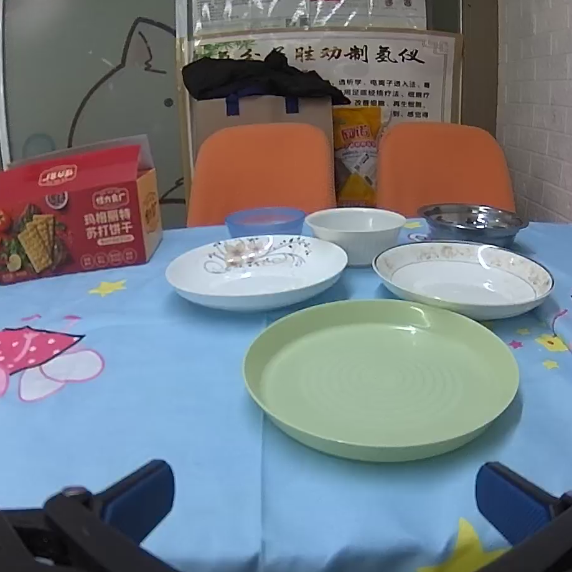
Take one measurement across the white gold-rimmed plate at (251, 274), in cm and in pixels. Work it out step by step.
Real size ≈ 16.9 cm
Opposite edges: (168, 281), (345, 266)
Size in pixels = sqrt((345 - 168)^2 + (281 - 266)^2) = 178 px
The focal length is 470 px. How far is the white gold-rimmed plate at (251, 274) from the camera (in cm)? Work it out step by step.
Depth = focal length * real size / size in pixels = 470 * 16.9 / 178 = 44.6 cm
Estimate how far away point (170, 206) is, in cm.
154.8
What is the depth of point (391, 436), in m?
0.256
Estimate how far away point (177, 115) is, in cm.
138.5
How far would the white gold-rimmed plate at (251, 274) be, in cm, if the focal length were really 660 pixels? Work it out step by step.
Depth = focal length * real size / size in pixels = 660 * 16.9 / 178 = 62.7 cm
